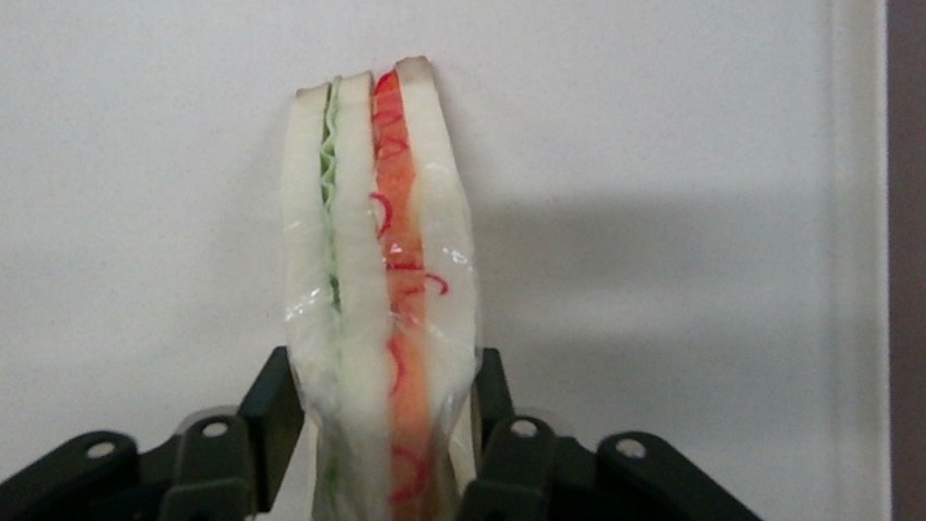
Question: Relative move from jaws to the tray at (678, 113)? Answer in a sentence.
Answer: Measured from the fingertips in the gripper frame, the tray at (678, 113) lies 3.8 inches to the right, 2.7 inches up and 2.1 inches forward.

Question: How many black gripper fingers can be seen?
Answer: There are two black gripper fingers.

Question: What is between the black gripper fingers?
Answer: A sandwich in clear wrapping is between the gripper fingers.

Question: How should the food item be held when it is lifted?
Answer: Gently, without squashing it.

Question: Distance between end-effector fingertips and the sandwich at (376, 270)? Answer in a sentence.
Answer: The sandwich at (376, 270) lies roughly 1.5 inches from the fingertips.

